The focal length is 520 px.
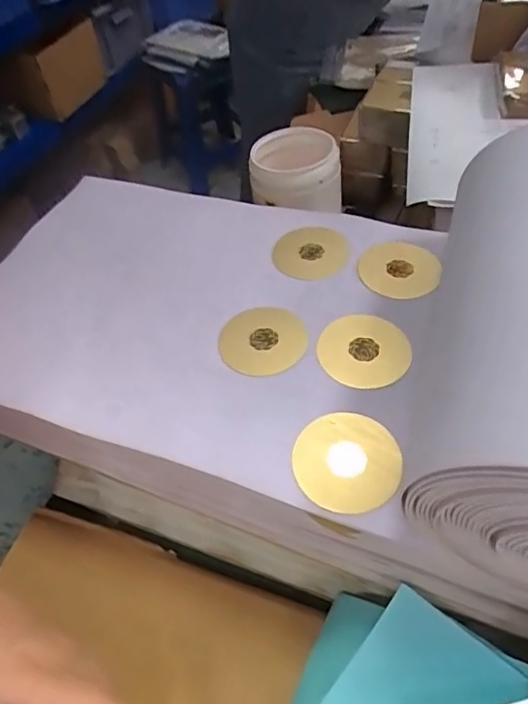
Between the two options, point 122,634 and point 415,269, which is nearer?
point 122,634

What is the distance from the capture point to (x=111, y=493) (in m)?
0.39

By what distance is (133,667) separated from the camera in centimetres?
33.2

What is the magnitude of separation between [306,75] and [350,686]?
86.9cm

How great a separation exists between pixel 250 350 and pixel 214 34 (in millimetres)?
1868

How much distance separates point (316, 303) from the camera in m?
0.37

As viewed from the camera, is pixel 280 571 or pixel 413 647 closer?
pixel 413 647

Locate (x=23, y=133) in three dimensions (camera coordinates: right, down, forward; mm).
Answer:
(-734, -667, 1573)

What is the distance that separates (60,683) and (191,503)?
0.374 feet

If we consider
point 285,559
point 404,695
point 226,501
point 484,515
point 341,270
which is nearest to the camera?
point 484,515

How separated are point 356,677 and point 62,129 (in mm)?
1946

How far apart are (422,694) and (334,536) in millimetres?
82

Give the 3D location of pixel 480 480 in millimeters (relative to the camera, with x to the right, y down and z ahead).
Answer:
(82, 49, 199)

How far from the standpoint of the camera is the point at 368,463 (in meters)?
0.29

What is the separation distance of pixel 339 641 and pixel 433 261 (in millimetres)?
262

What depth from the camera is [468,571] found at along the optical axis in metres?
0.26

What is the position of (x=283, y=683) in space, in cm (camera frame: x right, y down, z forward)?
(1.2, 20.0, 31.8)

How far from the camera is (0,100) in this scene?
148.4 cm

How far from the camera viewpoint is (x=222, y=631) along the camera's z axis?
0.34 m

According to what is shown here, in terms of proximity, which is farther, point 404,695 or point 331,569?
point 331,569

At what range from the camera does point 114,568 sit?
36.7 centimetres

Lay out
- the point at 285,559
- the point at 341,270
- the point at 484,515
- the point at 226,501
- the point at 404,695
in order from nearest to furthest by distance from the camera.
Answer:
the point at 484,515 → the point at 404,695 → the point at 226,501 → the point at 285,559 → the point at 341,270

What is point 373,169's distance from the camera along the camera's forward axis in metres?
0.60
